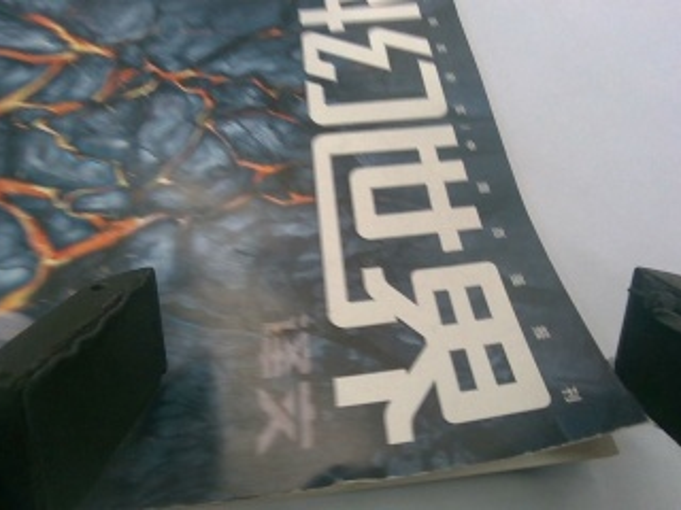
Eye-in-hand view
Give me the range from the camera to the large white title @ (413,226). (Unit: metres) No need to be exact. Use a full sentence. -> From the viewpoint of this photo, the large white title @ (413,226) is 0.10 metres away.
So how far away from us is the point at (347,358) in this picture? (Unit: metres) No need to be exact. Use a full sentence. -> In this image, the depth of the point at (347,358) is roughly 0.09 metres.
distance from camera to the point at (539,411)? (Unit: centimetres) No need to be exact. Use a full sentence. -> From where the picture was taken, the point at (539,411) is about 8 centimetres away.
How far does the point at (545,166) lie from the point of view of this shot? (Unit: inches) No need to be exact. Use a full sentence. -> The range from the camera to the point at (545,166) is 5 inches.
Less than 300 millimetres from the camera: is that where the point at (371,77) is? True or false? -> True
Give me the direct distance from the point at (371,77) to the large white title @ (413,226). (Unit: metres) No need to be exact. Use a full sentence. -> The estimated distance from the large white title @ (413,226) to the point at (371,77) is 0.06 metres.
